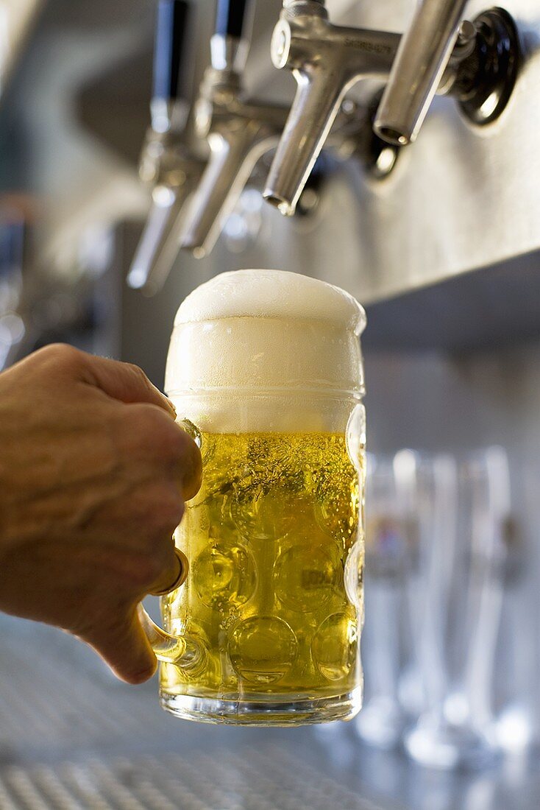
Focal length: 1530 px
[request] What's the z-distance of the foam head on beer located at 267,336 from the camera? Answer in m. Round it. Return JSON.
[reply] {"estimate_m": 0.58}
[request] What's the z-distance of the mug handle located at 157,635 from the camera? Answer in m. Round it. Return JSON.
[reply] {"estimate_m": 0.57}
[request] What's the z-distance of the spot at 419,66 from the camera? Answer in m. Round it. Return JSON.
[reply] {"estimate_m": 0.63}
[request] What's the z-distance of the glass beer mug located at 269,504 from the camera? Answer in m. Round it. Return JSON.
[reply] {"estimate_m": 0.57}
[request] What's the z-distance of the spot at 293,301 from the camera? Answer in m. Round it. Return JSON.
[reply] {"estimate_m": 0.58}
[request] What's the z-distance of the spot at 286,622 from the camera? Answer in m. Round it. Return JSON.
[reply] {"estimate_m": 0.57}
